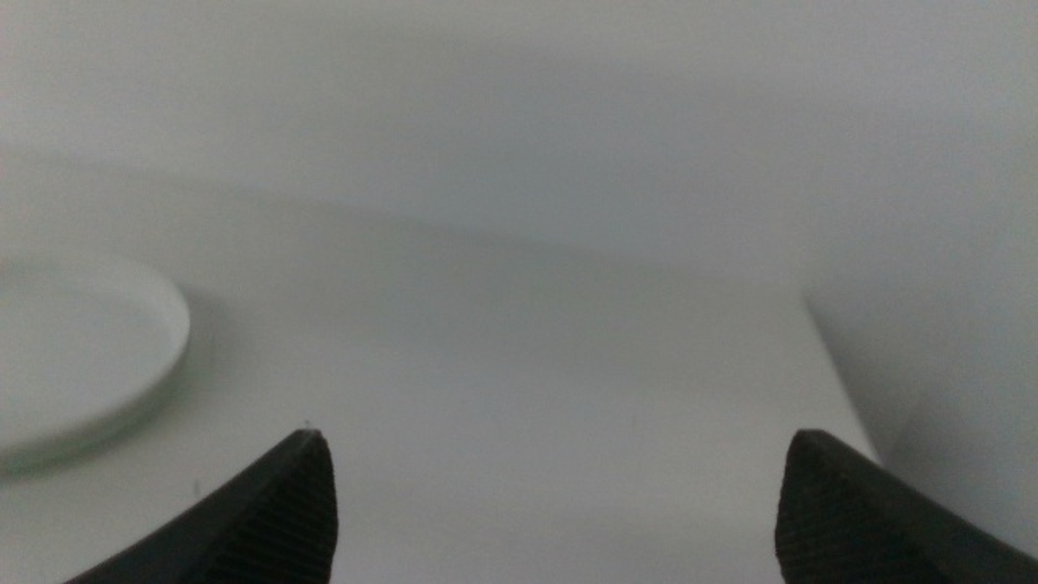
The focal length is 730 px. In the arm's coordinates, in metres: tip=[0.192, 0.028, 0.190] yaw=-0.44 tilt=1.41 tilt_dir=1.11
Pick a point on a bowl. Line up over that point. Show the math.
Bowl: at (73, 365)
Spot straight below the gripper: below the picture
Error right in the picture ≈ -0.220 m
Error up in the picture ≈ 0.237 m
Picture right, in the arm's axes = (cos(yaw), sin(yaw)) = (cos(-0.44), sin(-0.44)) = (0.905, -0.426)
Picture up, in the arm's axes = (-sin(yaw), cos(yaw)) = (0.426, 0.905)
Move = error right · picture right + error up · picture up = -0.220 · (0.905, -0.426) + 0.237 · (0.426, 0.905) = (-0.098, 0.308) m
Target = tip + move = (0.192, 0.028) + (-0.098, 0.308) = (0.094, 0.336) m
Distance to move = √((-0.098)² + 0.308²) = 0.323 m
Lined up before moving (within 0.02 m)? 0.323 ≥ 0.02, so no
